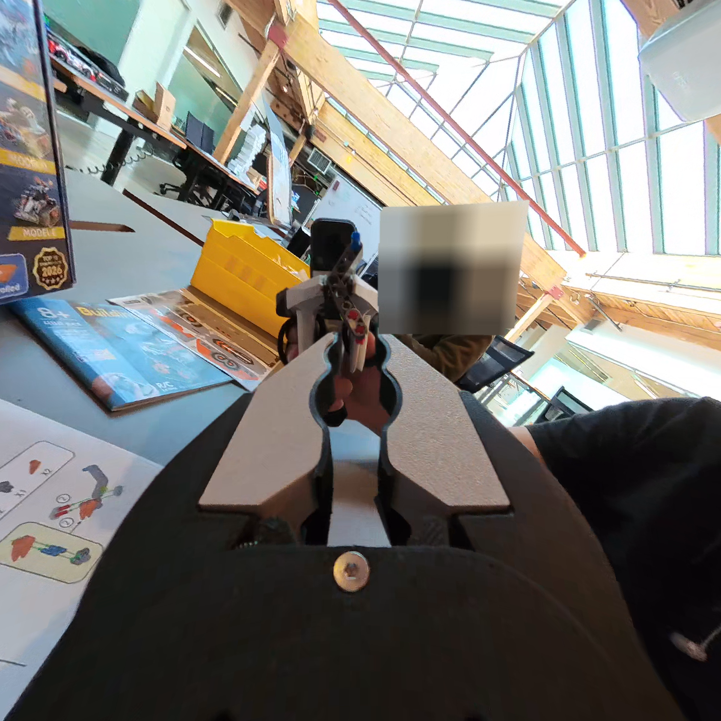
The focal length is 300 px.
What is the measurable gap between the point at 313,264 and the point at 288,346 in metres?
0.10

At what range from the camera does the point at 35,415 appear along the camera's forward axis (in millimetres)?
175

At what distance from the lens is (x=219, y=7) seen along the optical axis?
15.753 ft

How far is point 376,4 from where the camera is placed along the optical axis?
16.172 ft

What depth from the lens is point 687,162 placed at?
152.28 inches

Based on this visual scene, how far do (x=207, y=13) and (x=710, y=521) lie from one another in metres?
7.59

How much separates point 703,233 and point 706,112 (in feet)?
13.24

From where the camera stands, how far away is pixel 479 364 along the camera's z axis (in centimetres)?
133.4

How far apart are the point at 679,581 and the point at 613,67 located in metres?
6.26

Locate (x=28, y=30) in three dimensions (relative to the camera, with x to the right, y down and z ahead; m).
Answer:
(-0.200, -0.199, 0.182)

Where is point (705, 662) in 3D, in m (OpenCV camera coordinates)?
(0.284, 0.250, 0.250)

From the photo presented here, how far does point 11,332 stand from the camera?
0.685ft

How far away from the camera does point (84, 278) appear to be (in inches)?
12.13

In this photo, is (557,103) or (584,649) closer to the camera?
(584,649)

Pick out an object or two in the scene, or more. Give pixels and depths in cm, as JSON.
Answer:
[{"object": "blue pin", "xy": [355, 237], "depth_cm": 15.3}, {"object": "dark grey holed beam", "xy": [345, 269], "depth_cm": 15.7}, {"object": "grey table", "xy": [128, 265], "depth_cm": 38.7}, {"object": "yellow bin", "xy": [242, 273], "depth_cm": 44.7}, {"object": "blue booklet", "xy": [117, 347], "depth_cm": 25.4}]

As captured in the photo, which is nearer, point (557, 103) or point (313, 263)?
point (313, 263)

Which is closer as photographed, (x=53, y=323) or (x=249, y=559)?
(x=249, y=559)

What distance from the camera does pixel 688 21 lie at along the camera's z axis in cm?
140.2
